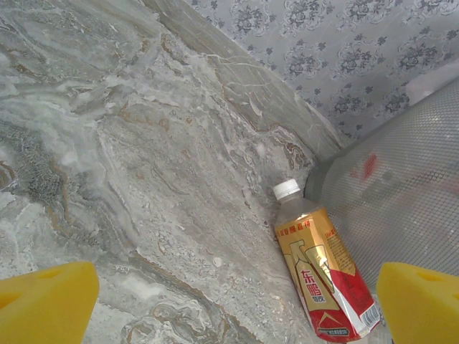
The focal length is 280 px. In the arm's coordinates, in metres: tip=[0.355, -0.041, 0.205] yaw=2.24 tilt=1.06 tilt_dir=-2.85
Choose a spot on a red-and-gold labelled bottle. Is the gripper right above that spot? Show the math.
Red-and-gold labelled bottle: pixel (323, 279)
Spot straight below the gripper: (113, 306)
Offset right in the image ≈ 0.199 m
Offset up in the image ≈ 0.031 m
Image right, in the arm's axes = (cos(yaw), sin(yaw)) = (cos(2.24), sin(2.24)) = (-0.620, 0.784)
Image up, in the arm's axes = (-sin(yaw), cos(yaw)) = (-0.784, -0.620)
Move = offset right * image right + offset up * image up = 0.199 * (-0.620, 0.784) + 0.031 * (-0.784, -0.620) = (-0.148, 0.137) m
Goal = tip + move = (0.355, -0.041) + (-0.148, 0.137) = (0.207, 0.096) m
Length of the move = sqrt((-0.148)^2 + 0.137^2) = 0.202 m
Lined up (within 0.02 m)? 0.202 >= 0.02, so no
